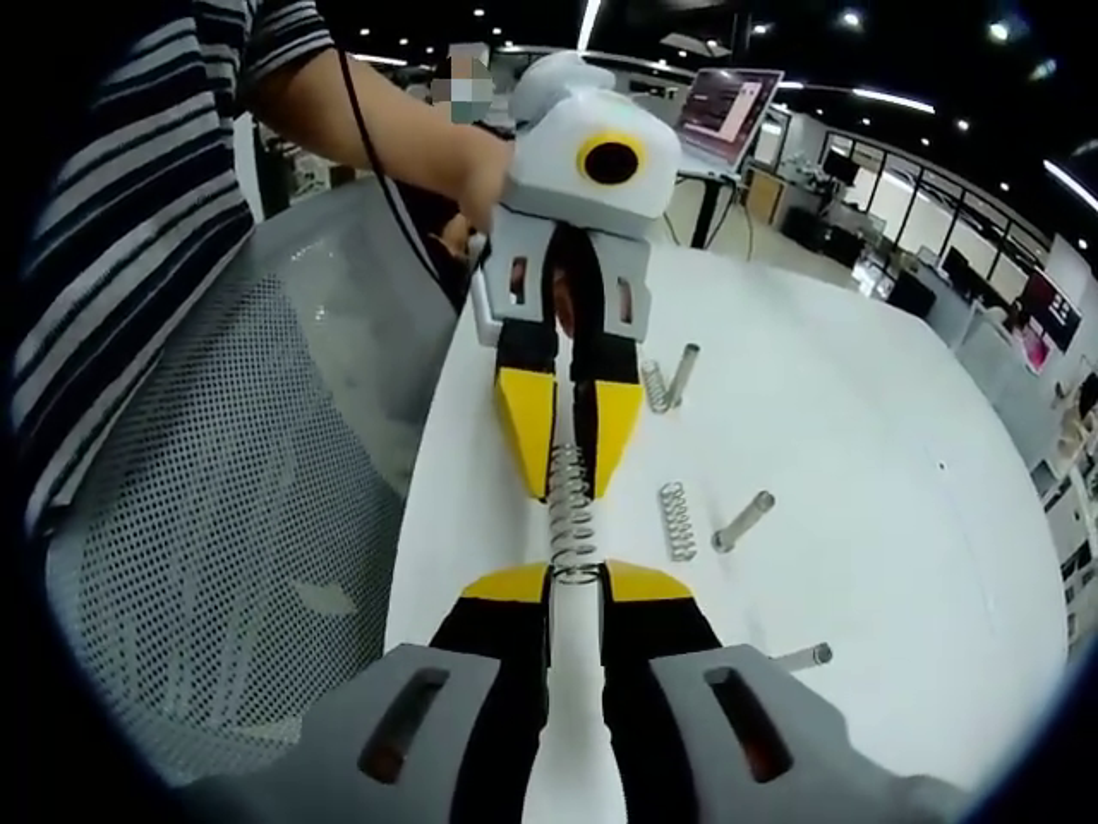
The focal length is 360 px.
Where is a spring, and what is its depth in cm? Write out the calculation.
Location: (570, 502)
Opposite edges: (550, 517), (591, 512)
Apparent size = sqrt((591 - 550)**2 + (517 - 512)**2) = 41 px
Physical size ~ 1.5 cm
Distance = focal length * physical size / apparent size = 360 * 1.5 / 41 = 13.2 cm
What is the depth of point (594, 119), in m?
0.107
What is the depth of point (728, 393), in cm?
31.8
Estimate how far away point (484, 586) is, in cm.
9.1
